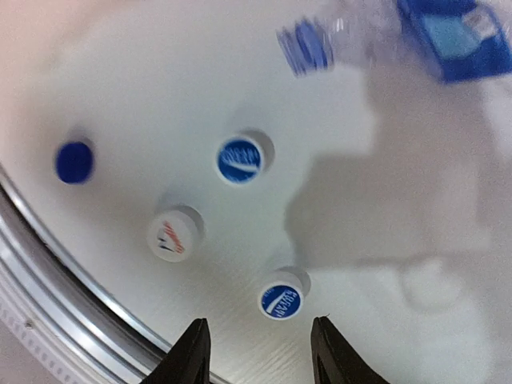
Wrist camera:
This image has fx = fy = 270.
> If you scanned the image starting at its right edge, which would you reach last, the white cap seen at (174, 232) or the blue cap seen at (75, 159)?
the blue cap
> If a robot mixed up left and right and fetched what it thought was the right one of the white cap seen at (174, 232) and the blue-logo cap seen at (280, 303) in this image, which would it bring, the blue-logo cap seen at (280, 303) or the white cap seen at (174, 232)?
the white cap
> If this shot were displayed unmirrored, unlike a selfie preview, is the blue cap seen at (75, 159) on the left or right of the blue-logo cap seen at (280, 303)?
left
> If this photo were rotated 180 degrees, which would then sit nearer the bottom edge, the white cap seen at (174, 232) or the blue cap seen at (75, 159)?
the blue cap
